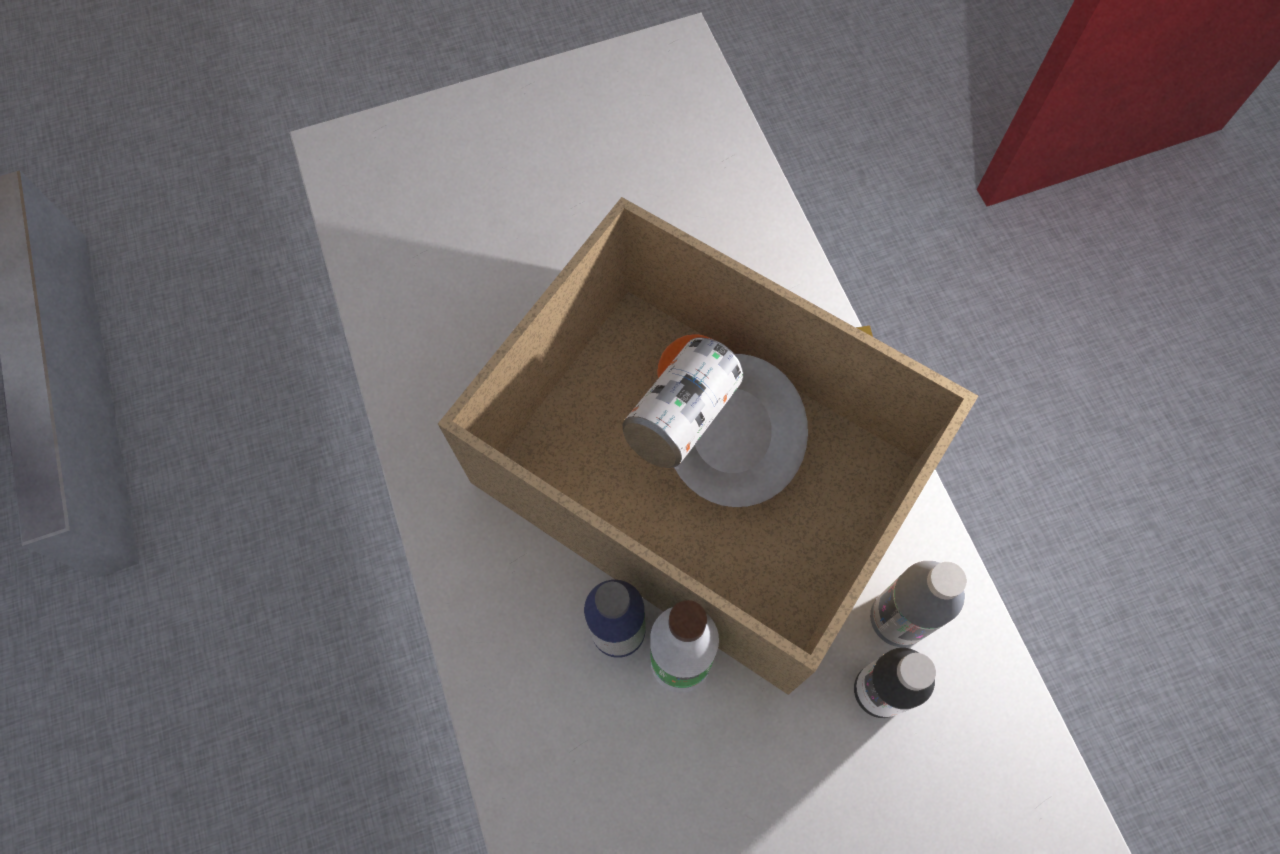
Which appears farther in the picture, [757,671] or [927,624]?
[757,671]

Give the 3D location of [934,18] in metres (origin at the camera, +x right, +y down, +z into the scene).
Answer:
(0.705, -0.978, 2.267)

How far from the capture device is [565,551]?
0.999 metres

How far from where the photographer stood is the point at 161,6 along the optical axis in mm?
2317

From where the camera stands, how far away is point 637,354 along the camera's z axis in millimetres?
1082

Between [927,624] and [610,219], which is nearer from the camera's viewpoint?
[927,624]

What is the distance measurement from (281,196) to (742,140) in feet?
4.277

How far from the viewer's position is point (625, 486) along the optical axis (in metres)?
1.022

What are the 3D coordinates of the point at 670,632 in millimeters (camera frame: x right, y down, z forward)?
(25, 165, 762)

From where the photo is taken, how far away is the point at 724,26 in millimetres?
2267

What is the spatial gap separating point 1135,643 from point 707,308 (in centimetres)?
118.6

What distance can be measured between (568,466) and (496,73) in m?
0.560

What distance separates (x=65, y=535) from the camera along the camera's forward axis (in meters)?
1.587

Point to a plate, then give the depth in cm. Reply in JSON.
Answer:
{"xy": [750, 440], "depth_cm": 99.7}

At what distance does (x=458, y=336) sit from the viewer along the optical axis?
109.7 centimetres

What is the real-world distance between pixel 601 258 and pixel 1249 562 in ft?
4.837

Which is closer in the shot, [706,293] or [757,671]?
[757,671]

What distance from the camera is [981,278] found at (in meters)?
1.998
